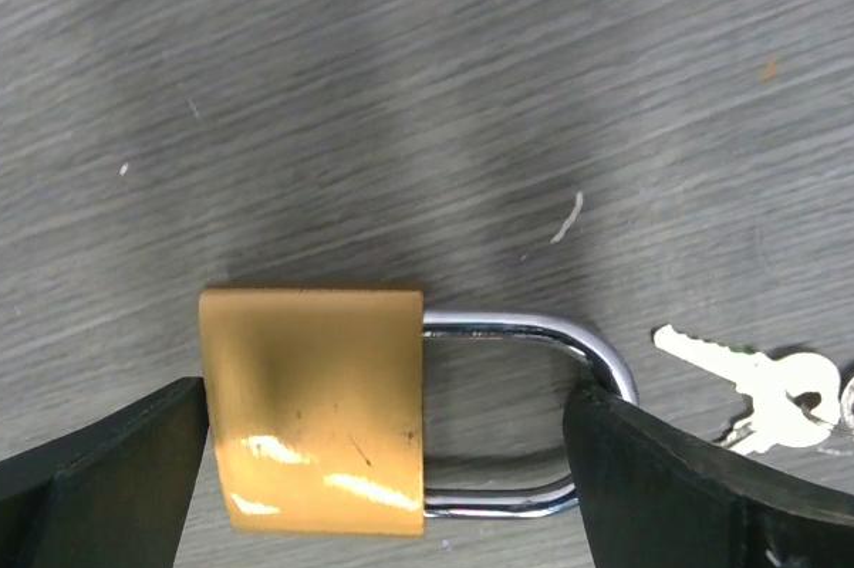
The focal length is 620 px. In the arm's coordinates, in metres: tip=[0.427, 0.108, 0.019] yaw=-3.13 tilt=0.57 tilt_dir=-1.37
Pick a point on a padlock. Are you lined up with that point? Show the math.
Padlock: pixel (310, 351)
Going straight down, the gripper lands at: (380, 394)
Offset right in the image ≈ -0.014 m
Offset up in the image ≈ 0.015 m
Image right, in the arm's axes = (cos(yaw), sin(yaw)) = (cos(-3.13), sin(-3.13)) = (-1.000, -0.012)
Image up, in the arm's axes = (-sin(yaw), cos(yaw)) = (0.012, -1.000)
Move = offset right * image right + offset up * image up = -0.014 * (-1.000, -0.012) + 0.015 * (0.012, -1.000) = (0.014, -0.015) m
Goal = tip + move = (0.427, 0.108) + (0.014, -0.015) = (0.441, 0.093) m
Length of the move = sqrt(0.014^2 + (-0.015)^2) = 0.021 m
Lined up (within 0.02 m)? 0.021 >= 0.02, so no
